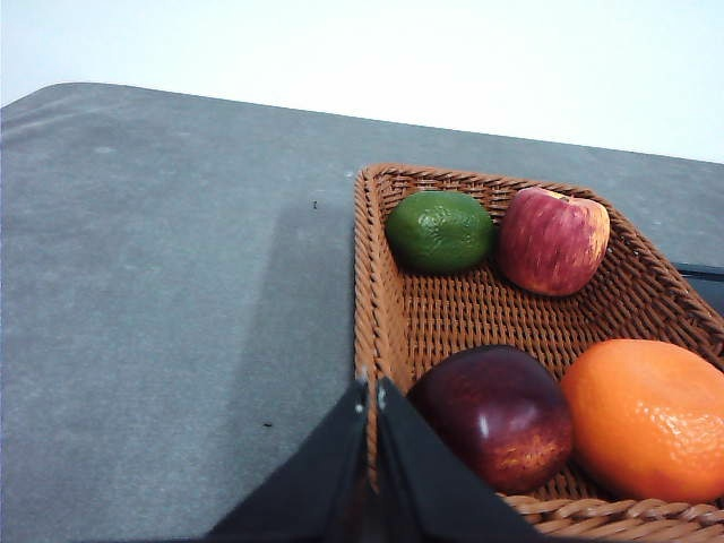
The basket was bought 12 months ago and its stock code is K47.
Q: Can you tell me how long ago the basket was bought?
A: The basket was bought 12 months ago.
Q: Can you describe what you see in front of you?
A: A brown woven basket sits on a grey surface, holding a green citrus fruit, a red and yellow apple, a dark purplish-red fruit and an orange fruit. My dark gripper is visible at the bottom of the view, and the background behind the surface is pale.
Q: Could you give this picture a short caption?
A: Fruit in a woven basket
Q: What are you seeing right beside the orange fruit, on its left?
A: A dark purplish-red fruit
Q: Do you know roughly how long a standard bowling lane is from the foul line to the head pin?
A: A standard bowling lane is about 18.3 metres, or 60 feet, from the foul line to the head pin.
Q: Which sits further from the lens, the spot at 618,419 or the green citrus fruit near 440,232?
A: The green citrus fruit near 440,232, it's more distant.
